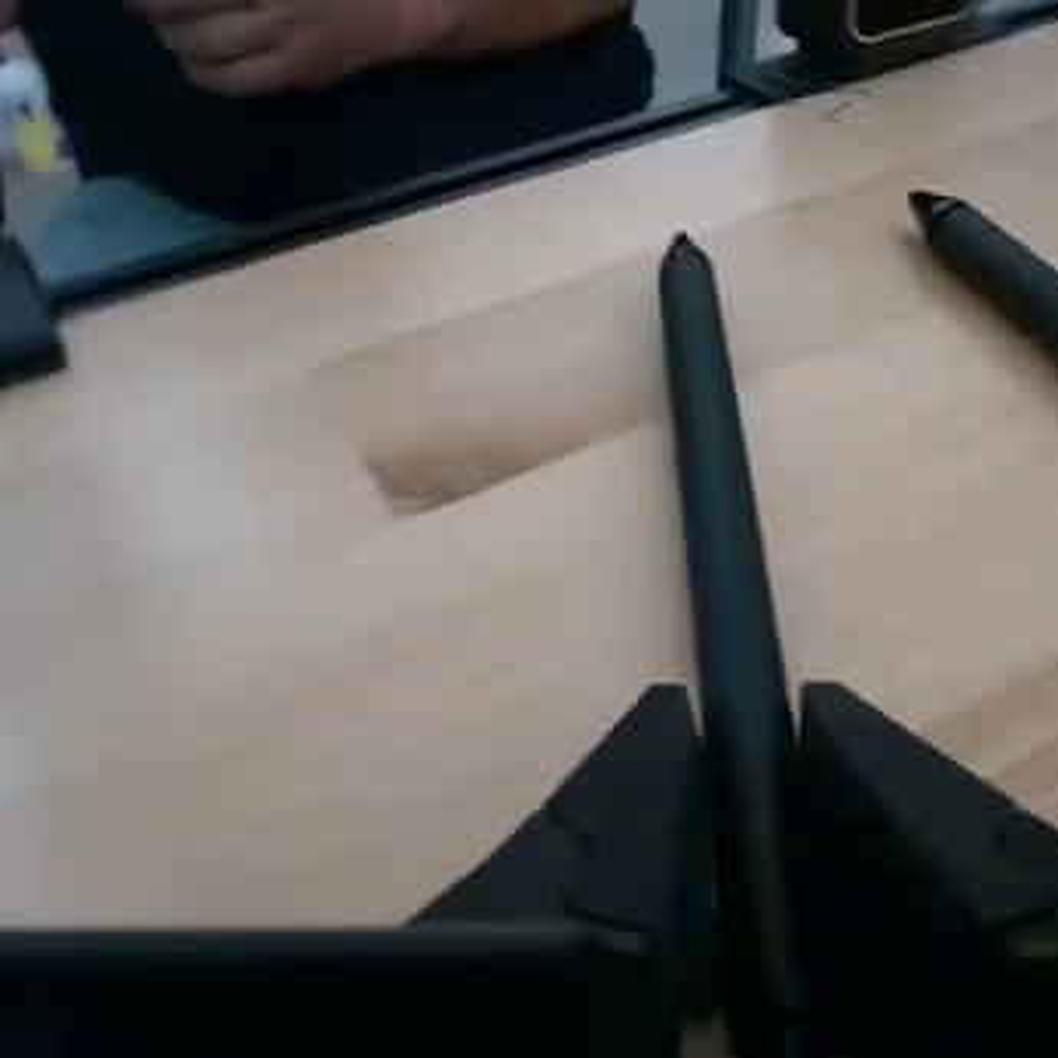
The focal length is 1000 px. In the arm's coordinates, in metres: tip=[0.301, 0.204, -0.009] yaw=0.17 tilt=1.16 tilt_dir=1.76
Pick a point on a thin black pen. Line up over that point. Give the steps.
Thin black pen: pixel (709, 525)
Spot straight below the gripper: (738, 726)
Gap right in the picture: about -0.002 m
Gap up in the picture: about 0.029 m
Picture right, in the arm's axes = (cos(yaw), sin(yaw)) = (cos(0.17), sin(0.17)) = (0.986, 0.169)
Picture up, in the arm's axes = (-sin(yaw), cos(yaw)) = (-0.169, 0.986)
Move = gap right * picture right + gap up * picture up = -0.002 * (0.986, 0.169) + 0.029 * (-0.169, 0.986) = (-0.007, 0.028) m
New position = tip + move = (0.301, 0.204) + (-0.007, 0.028) = (0.294, 0.232) m
Distance to move = sqrt((-0.007)^2 + 0.028^2) = 0.029 m
Lined up to begin with (within 0.02 m)? 0.029 >= 0.02, so no
